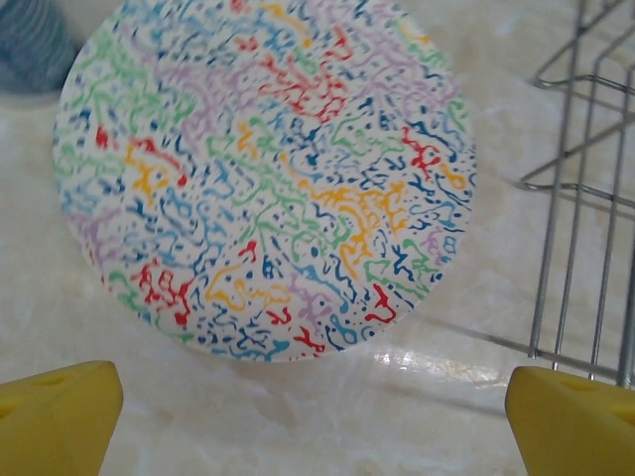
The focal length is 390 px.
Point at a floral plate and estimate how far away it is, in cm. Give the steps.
Pixel: (262, 178)
Opposite edges: (57, 180), (475, 180)
Apparent size = 475 - 57 = 418 px
Actual size ≈ 25.0 cm
Depth = focal length · actual size / apparent size = 390 · 25.0 / 418 = 23.3 cm
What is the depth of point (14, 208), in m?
0.218
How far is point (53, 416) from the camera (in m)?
0.071
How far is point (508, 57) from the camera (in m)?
0.285
